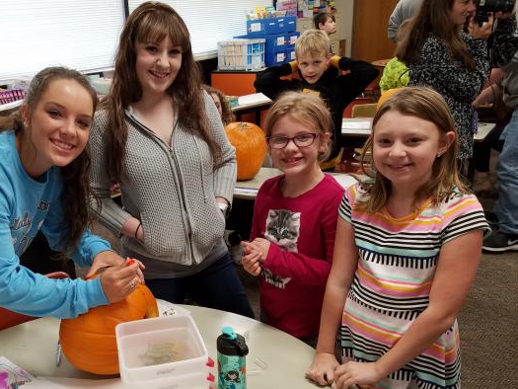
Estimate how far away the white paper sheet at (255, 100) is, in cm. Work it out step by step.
Endpoints: (236, 106), (272, 101)
Real span ≈ 29.5 cm
Span in pixels = √((272 - 236)² + (106 - 101)²) = 36 px
Focal length ≈ 540 px
Depth = focal length · real span / span in pixels = 540 · 29.5 / 36 = 442.5 cm
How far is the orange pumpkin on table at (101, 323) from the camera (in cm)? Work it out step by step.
Endpoints: (62, 354), (158, 308)
Real span ≈ 24.8 cm
Span in pixels = √((158 - 62)² + (354 - 308)²) = 106 px
Depth = focal length · real span / span in pixels = 540 · 24.8 / 106 = 126.3 cm
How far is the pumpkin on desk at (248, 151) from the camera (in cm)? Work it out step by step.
Endpoints: (237, 121), (251, 180)
Real span ≈ 32.7 cm
Span in pixels = √((251 - 237)² + (180 - 121)²) = 61 px
Depth = focal length · real span / span in pixels = 540 · 32.7 / 61 = 289.5 cm
